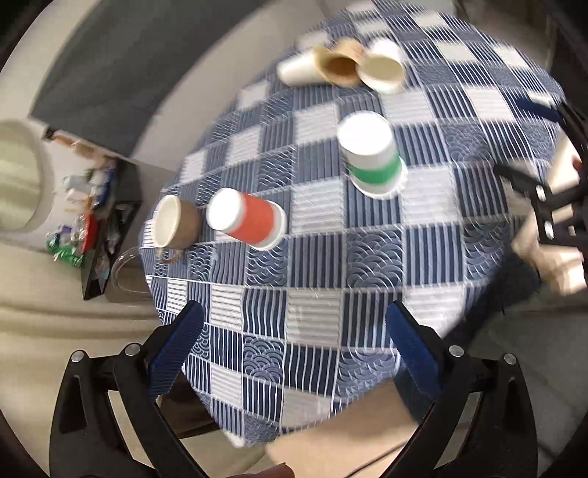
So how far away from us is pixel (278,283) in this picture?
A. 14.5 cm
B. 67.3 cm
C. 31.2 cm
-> C.
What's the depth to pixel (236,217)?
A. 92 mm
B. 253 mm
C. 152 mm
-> B.
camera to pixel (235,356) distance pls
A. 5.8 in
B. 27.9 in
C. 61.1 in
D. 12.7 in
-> D.
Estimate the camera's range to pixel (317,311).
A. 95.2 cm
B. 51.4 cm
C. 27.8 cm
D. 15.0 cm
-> C.
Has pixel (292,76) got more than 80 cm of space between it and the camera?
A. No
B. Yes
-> A.
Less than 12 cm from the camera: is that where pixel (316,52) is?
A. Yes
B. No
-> B.
